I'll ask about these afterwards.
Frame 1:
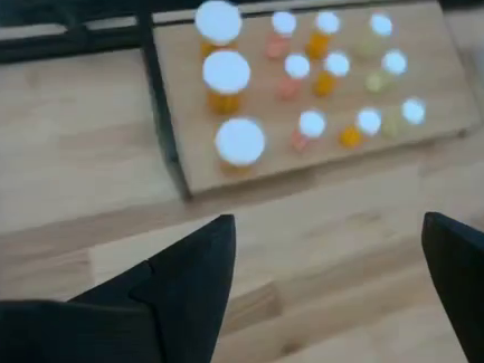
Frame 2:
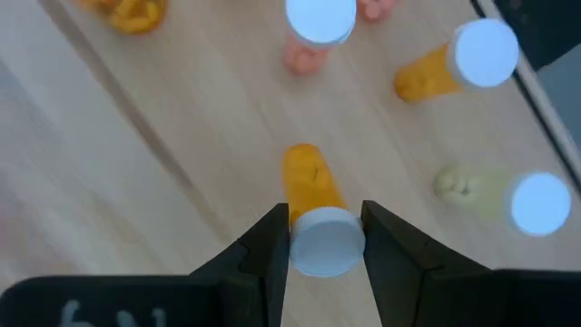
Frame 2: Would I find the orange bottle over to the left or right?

left

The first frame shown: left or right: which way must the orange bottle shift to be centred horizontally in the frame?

left

